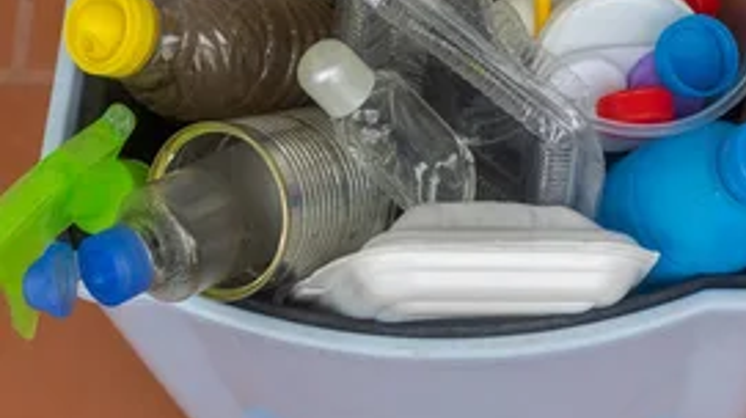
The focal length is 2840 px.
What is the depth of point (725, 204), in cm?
112.3
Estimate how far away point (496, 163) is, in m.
1.182
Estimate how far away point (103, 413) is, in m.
1.556
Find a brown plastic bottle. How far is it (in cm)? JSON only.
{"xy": [199, 42], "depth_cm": 119.4}
